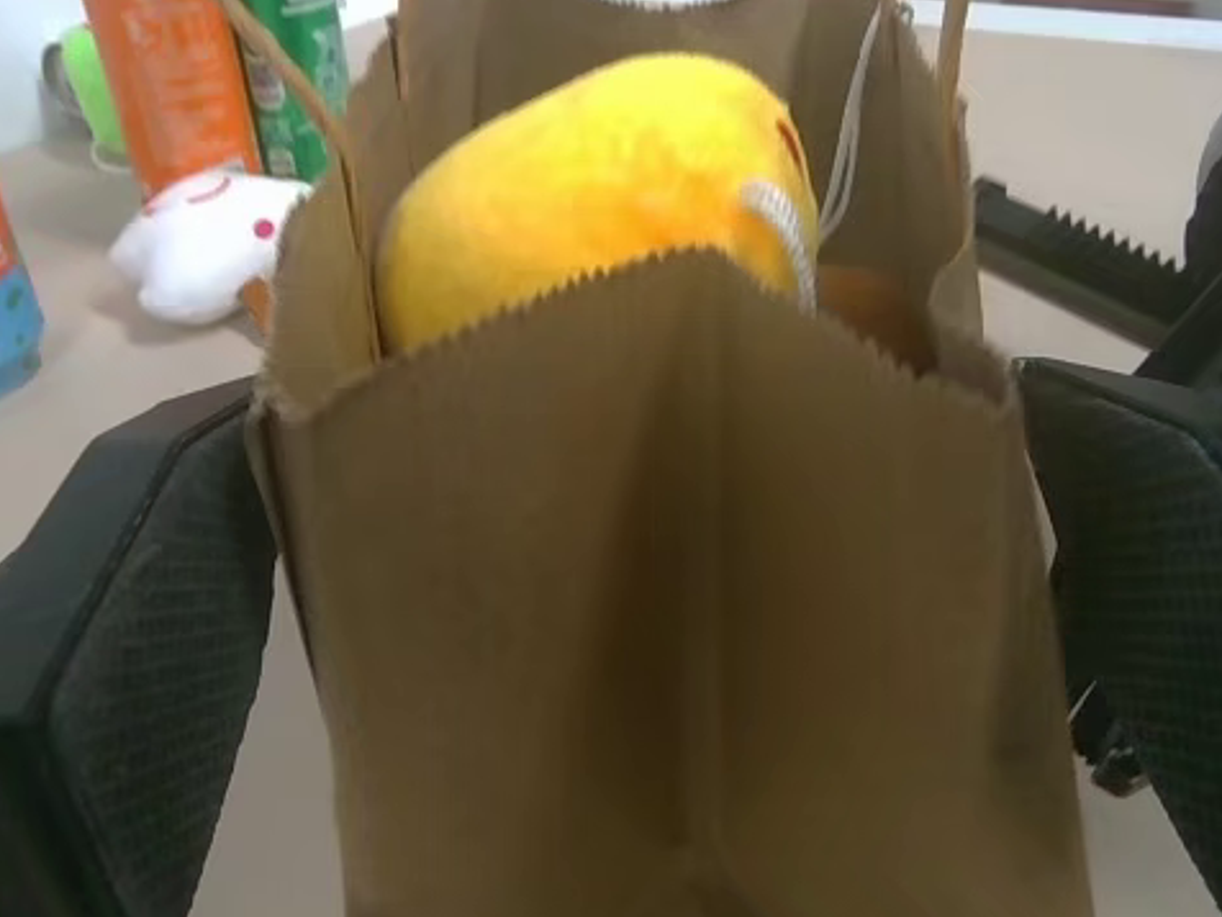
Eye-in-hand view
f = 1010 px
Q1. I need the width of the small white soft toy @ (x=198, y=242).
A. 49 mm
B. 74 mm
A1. B. 74 mm

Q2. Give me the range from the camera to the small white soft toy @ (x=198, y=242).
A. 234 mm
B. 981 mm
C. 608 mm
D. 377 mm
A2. D. 377 mm

